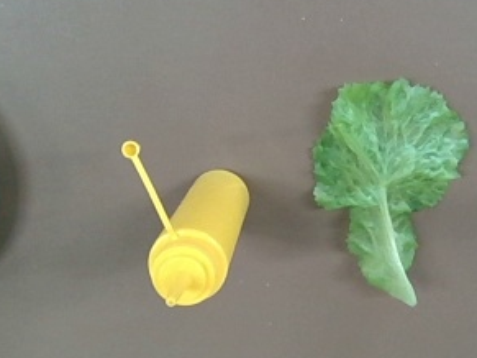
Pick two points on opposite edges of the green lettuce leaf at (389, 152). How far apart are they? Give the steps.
Actual size ≈ 14.2 cm
Opposite edges: (354, 256), (413, 83)
Apparent size = √((413 - 354)² + (256 - 83)²) = 183 px
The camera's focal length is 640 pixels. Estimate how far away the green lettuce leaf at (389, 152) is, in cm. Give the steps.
Depth = focal length × actual size / apparent size = 640 × 14.2 / 183 = 49.7 cm
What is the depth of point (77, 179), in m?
0.51
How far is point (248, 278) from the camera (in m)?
0.53
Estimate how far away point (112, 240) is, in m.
0.52
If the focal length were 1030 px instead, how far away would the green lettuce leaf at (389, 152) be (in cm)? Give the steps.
Depth = focal length × actual size / apparent size = 1030 × 14.2 / 183 = 79.9 cm
